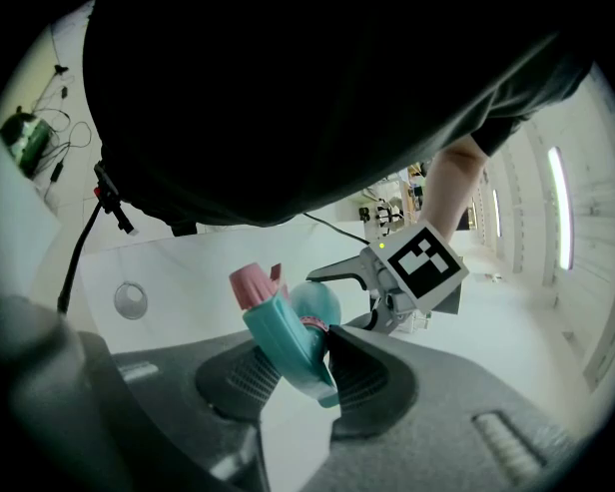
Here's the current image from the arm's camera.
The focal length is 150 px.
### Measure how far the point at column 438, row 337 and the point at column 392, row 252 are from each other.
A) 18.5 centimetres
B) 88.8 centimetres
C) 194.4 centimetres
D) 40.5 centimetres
C) 194.4 centimetres

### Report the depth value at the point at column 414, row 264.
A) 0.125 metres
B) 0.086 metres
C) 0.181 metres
A) 0.125 metres

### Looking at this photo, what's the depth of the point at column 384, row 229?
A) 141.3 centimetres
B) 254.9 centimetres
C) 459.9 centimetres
B) 254.9 centimetres

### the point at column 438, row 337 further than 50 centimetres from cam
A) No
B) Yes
B) Yes

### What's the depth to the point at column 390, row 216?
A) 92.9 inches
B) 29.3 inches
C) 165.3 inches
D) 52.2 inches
A) 92.9 inches

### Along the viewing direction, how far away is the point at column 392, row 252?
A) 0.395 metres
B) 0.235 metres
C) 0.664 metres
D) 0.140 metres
D) 0.140 metres

